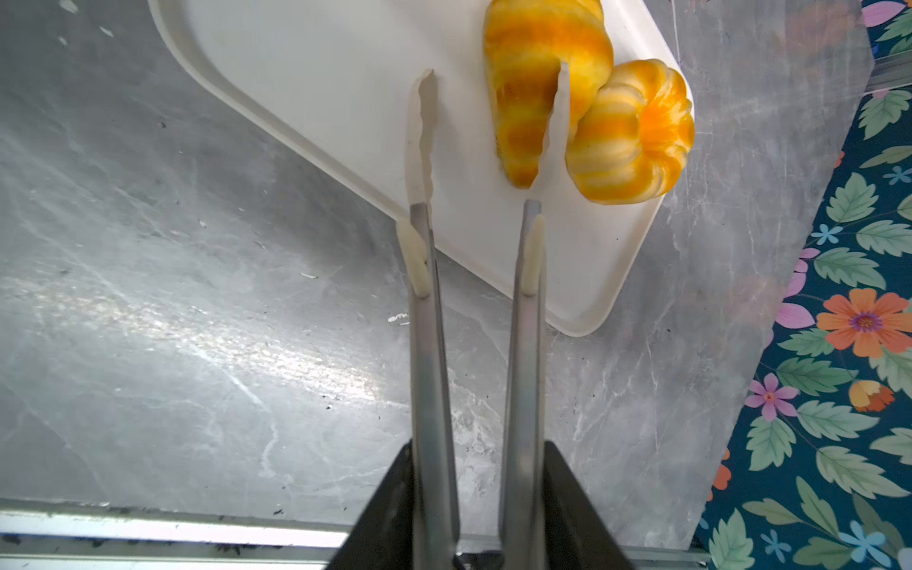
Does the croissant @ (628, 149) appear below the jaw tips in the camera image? No.
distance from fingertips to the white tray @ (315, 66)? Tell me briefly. 17.7 cm away.
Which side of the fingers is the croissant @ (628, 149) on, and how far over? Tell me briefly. Best guess: 9.6 cm to the right.
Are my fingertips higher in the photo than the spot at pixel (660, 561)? Yes.
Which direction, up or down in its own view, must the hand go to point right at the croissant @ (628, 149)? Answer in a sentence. Go up to aim at the croissant @ (628, 149).
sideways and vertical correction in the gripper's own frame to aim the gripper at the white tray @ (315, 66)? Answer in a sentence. It's 7.7 cm to the left and 10.3 cm up.
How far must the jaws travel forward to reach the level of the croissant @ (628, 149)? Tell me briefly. 14.8 cm forward.
